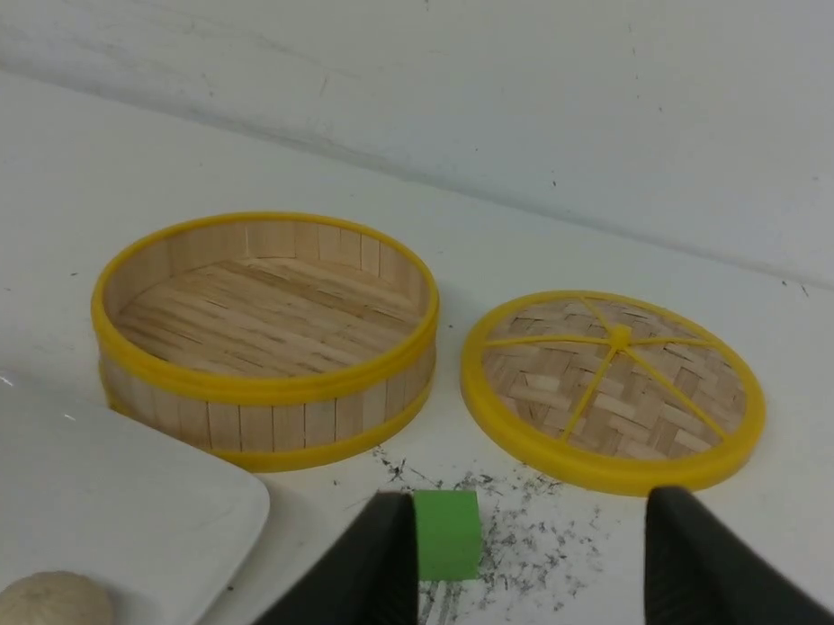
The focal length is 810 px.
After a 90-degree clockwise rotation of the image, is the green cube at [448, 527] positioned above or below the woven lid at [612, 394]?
above
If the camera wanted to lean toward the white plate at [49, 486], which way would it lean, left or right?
left
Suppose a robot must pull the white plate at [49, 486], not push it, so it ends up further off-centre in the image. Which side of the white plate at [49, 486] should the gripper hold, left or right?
left
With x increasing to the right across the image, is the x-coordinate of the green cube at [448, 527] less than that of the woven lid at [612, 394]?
yes
